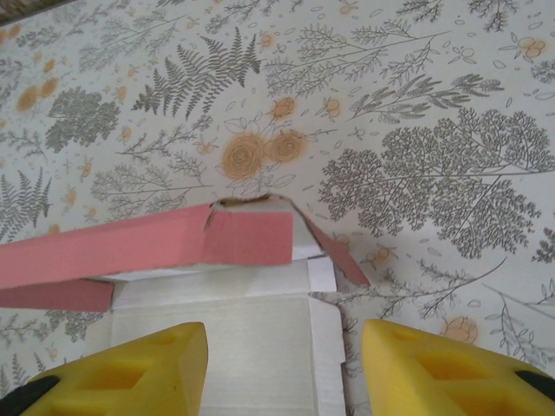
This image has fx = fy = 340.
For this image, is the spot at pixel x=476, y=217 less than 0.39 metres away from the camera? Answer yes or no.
yes
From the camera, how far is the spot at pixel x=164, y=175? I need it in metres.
Around 0.333 metres.
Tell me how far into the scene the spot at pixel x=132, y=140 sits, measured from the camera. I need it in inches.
It's about 14.3 inches away.
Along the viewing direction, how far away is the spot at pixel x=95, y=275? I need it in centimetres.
Somewhere near 15.4 centimetres.
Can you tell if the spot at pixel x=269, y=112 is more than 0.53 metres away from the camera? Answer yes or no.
no
